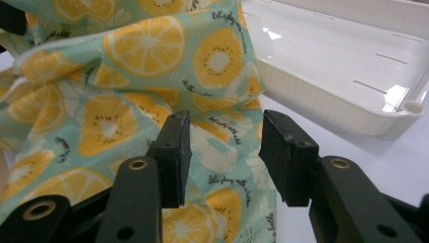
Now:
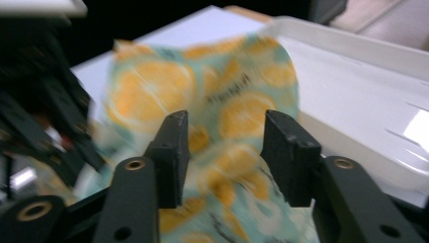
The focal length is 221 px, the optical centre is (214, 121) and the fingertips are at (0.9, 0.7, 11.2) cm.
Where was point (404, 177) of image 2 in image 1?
[367, 123]
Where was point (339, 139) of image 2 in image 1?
[304, 88]
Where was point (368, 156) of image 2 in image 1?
[333, 104]
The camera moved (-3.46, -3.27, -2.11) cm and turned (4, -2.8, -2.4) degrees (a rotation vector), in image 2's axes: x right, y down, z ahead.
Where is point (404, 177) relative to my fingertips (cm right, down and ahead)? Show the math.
Same point in image 1: (367, 123)
Lens distortion: small
Without the rotation = (367, 123) rotated by (-4, 2.8, 2.4) degrees = (384, 146)
Parallax in y = 146 − 177 = -31 px
Pixels from centre = 146 − 121 = 25 px
Depth = (focal length × move down − pixels from centre × move ahead) / parallax = (221 × (-3.27) − 25 × (-2.11)) / (-31) = (-722.67 − (-52.75)) / (-31) = -669.92 / (-31) = 21.6 cm
Right of the camera ≈ 18.8 cm
Down from the camera ≈ 5.6 cm
Offset = (right, down, depth) − fingertips = (18.8, 5.6, 21.6) − (0.9, 0.7, 11.2) = (17.9, 4.9, 10.4) cm
Would the fingertips close on that exact spot? no
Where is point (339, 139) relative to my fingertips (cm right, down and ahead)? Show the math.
Same point in image 1: (304, 88)
Lens distortion: small
Without the rotation = (304, 88) rotated by (-4, 2.8, 2.4) degrees = (317, 107)
Parallax in y = 107 − 139 = -32 px
Pixels from centre = 107 − 121 = -14 px
Depth = (focal length × move down − pixels from centre × move ahead) / parallax = (221 × (-3.27) − (-14) × (-2.11)) / (-32) = (-722.67 − 29.54) / (-32) = -752.21 / (-32) = 23.5 cm
Right of the camera ≈ 13.5 cm
Down from the camera ≈ 1.9 cm
Offset = (right, down, depth) − fingertips = (13.5, 1.9, 23.5) − (0.9, 0.7, 11.2) = (12.6, 1.2, 12.3) cm
Would the fingertips close on that exact spot? no
